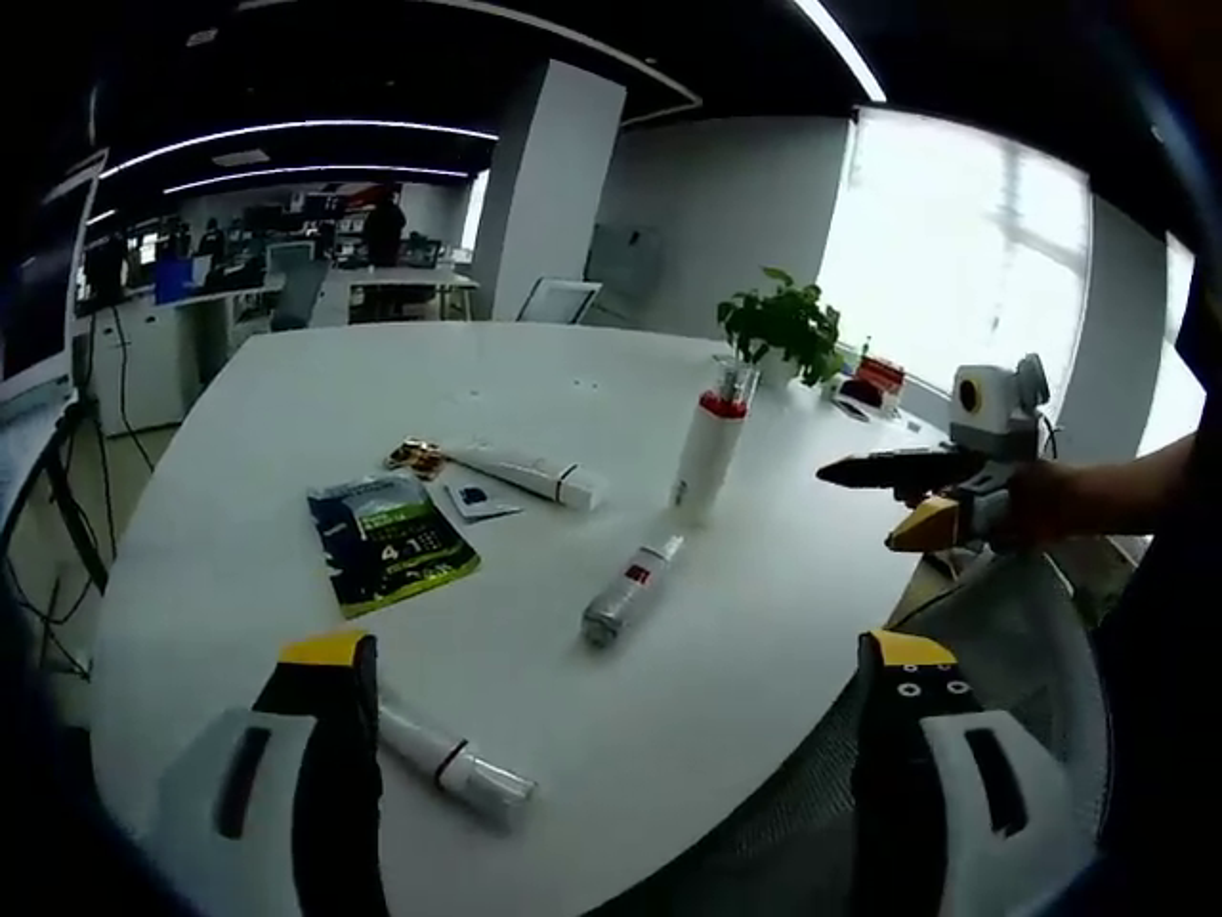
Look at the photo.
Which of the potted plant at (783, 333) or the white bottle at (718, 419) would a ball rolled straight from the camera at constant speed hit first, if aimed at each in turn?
the white bottle
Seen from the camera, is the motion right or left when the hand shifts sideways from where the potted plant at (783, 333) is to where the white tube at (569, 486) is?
left
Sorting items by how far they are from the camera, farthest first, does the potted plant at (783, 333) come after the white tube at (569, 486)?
no
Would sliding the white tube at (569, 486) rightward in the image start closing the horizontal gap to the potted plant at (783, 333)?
yes
